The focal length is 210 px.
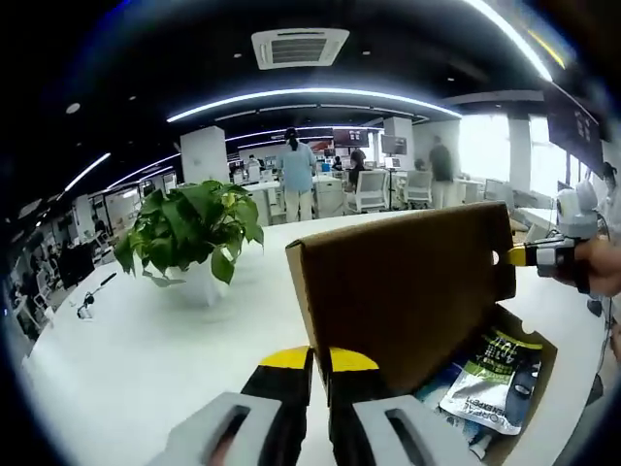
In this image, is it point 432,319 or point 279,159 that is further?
point 279,159

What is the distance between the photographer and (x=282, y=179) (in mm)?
2549

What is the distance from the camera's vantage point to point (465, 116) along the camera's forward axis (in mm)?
3043

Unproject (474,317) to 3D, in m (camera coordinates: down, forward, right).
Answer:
(0.082, 0.197, 0.198)

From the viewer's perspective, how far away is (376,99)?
3.550m

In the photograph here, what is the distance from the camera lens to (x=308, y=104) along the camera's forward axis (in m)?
3.864

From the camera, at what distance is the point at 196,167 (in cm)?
423.6

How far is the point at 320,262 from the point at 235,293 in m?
0.442

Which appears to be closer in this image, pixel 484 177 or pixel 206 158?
pixel 484 177

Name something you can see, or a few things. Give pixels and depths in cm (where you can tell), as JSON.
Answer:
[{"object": "potted green plant", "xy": [189, 233], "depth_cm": 31.0}, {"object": "silver-green soft packet", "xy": [495, 383]}, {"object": "brown cardboard shoe box lid", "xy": [408, 291], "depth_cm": 13.2}, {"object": "big white table", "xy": [136, 359]}]

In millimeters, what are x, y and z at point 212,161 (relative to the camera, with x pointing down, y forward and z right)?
(-2365, 4376, -2759)

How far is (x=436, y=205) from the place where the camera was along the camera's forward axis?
304.2cm

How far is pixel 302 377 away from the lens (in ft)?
0.252

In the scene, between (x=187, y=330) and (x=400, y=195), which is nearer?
(x=187, y=330)

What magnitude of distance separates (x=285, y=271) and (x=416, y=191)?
2.911 meters

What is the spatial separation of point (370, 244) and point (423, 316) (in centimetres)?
8.2

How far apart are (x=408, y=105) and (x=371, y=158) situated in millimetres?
1876

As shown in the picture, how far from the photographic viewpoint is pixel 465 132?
326.6cm
